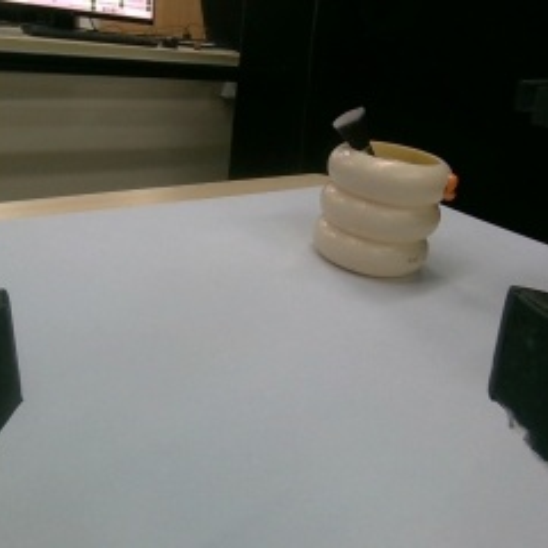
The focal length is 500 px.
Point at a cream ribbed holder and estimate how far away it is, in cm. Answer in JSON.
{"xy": [387, 188], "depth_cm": 38.7}
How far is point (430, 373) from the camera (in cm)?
31.2
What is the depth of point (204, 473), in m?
0.22
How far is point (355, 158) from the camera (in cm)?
40.0
